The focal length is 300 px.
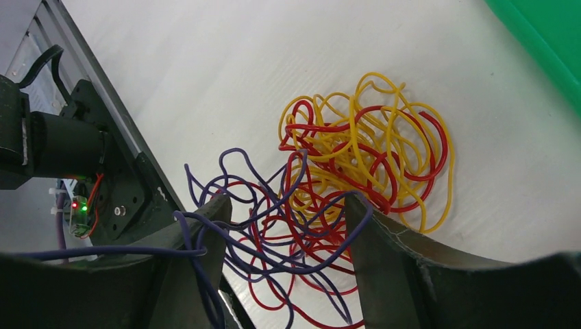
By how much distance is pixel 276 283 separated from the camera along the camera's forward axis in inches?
8.16

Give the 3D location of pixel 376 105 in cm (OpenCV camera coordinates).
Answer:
(5.7, -3.9, 19.3)

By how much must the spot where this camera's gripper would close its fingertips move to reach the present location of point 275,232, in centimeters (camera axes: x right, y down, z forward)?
(-0.9, 3.3, 7.0)

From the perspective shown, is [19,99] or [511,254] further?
[19,99]

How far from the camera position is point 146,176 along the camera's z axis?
28.8 centimetres

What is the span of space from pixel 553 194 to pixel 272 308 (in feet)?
0.599

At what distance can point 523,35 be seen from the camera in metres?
0.135

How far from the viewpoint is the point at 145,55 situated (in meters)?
0.316

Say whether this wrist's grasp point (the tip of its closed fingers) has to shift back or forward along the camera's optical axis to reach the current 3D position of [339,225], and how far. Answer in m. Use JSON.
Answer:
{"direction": "forward", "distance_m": 0.031}

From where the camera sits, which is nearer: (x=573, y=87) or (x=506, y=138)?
(x=573, y=87)

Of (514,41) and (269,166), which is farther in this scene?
(269,166)

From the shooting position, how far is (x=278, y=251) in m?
0.215

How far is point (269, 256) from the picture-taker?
8.57 inches

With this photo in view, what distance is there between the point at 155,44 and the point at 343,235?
0.274 meters

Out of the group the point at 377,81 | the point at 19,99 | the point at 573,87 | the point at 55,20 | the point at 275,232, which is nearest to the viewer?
the point at 573,87

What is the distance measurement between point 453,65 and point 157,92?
0.265 meters

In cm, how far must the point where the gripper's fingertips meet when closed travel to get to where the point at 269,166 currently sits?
8.1

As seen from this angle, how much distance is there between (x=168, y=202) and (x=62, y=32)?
1.087ft

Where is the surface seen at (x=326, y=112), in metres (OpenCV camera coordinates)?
(0.026, -0.037, 0.209)

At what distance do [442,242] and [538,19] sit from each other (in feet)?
0.381

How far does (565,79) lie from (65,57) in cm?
51.3

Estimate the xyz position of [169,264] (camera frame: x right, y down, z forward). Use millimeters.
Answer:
(-30, 25, 75)

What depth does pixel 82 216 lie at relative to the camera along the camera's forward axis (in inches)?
12.34

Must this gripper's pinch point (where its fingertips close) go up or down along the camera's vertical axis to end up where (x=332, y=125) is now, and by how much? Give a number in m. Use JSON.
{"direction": "up", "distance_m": 0.044}

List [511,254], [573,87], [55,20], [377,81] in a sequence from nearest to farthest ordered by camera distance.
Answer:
1. [573,87]
2. [511,254]
3. [377,81]
4. [55,20]

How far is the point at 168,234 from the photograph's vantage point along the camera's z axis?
92 millimetres

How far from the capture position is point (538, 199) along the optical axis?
0.490 ft
